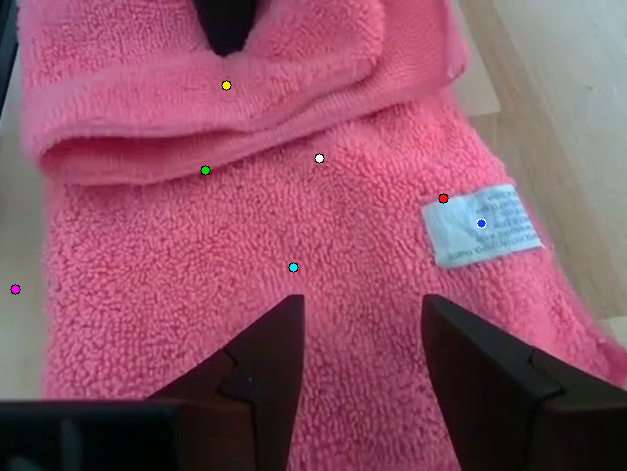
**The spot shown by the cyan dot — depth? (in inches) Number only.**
4.8

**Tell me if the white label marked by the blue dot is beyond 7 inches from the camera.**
Nope

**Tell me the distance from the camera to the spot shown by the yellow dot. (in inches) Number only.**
5.4

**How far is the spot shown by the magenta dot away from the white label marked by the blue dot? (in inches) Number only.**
5.8

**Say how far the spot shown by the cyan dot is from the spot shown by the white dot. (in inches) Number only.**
1.4

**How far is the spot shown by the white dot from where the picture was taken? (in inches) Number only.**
5.2

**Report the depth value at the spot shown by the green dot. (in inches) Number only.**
5.3

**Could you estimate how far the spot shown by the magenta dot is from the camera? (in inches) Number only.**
5.5

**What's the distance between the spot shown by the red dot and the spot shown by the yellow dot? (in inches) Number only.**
3.0

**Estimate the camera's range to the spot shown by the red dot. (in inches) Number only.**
4.8

